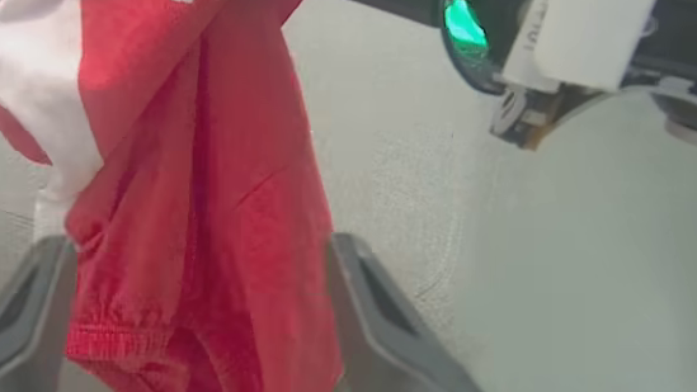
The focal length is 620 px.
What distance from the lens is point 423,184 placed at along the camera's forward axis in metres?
0.474

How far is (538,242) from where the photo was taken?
1.039 metres

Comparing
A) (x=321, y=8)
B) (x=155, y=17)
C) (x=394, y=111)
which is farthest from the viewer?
(x=321, y=8)

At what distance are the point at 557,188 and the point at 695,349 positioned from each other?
1.194 ft

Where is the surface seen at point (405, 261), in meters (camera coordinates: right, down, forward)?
(0.035, 0.042, 0.410)

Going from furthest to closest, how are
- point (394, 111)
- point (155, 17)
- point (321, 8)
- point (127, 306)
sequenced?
point (321, 8)
point (394, 111)
point (127, 306)
point (155, 17)

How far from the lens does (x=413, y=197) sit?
456mm

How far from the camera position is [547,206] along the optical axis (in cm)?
113.6

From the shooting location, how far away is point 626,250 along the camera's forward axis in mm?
1059

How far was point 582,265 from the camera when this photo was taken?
1.013 metres

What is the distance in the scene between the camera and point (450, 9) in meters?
0.181

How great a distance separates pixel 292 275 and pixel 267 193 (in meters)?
0.034

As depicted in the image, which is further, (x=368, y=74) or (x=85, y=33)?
(x=368, y=74)

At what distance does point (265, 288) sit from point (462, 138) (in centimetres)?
34.5

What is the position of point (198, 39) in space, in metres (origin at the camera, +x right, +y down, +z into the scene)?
(-0.051, -0.054, 0.211)

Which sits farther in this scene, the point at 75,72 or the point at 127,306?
the point at 127,306

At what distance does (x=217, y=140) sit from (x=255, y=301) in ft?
0.215

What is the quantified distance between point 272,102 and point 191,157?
37mm

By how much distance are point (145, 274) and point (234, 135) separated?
63mm

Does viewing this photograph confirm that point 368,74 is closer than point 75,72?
No

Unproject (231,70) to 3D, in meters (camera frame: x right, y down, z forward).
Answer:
(-0.040, -0.044, 0.215)

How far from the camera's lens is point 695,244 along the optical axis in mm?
1107

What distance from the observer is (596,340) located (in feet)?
2.902
